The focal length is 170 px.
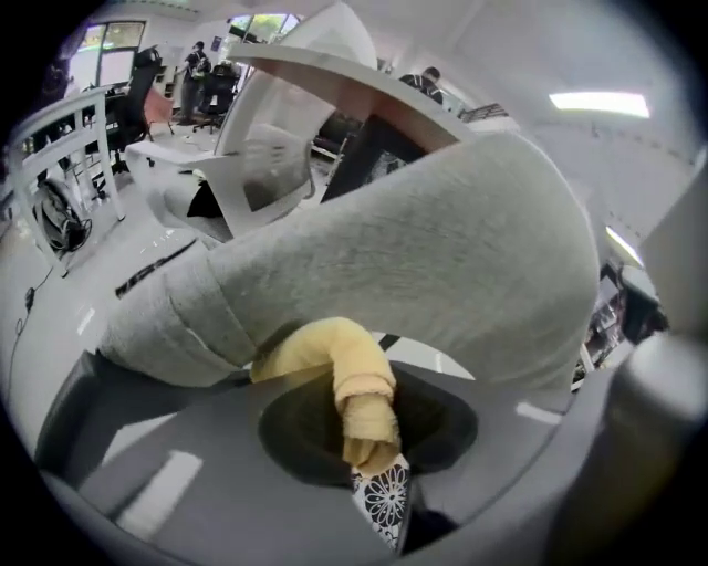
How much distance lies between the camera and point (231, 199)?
28.6 centimetres

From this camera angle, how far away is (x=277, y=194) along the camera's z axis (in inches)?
15.98

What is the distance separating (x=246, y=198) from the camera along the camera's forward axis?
12.34 inches

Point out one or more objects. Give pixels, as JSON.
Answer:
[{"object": "table", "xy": [332, 77]}, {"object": "cloth", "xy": [332, 354]}]

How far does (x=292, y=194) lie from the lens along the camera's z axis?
47.5 centimetres

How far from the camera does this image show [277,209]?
1.352 ft

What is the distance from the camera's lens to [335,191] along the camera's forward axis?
323 mm
